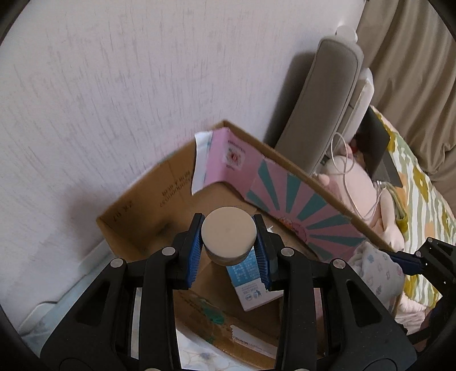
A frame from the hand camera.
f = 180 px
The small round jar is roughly 33 millimetres across.
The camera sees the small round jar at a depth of 99 millimetres.
